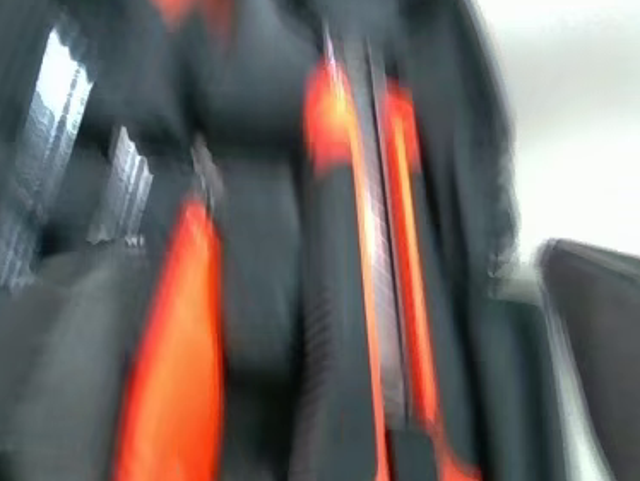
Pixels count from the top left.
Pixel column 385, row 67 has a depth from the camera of 21 cm.
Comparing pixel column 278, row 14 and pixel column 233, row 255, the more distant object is pixel column 278, row 14.
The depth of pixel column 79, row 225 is 16 cm.
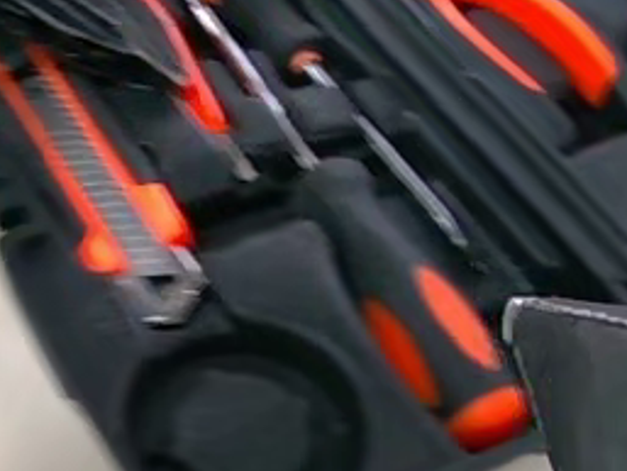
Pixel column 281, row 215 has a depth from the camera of 28 cm.
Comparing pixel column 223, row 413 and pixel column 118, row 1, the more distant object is pixel column 118, row 1.
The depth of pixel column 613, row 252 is 26 cm.
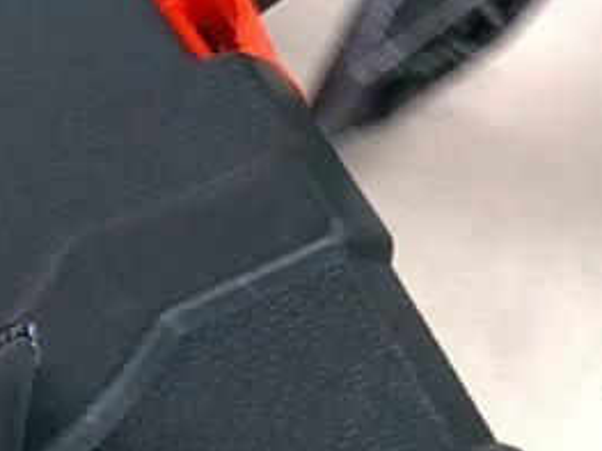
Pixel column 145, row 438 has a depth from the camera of 11 cm.
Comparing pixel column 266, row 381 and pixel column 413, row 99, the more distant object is pixel column 413, row 99.
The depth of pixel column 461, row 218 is 19 cm.
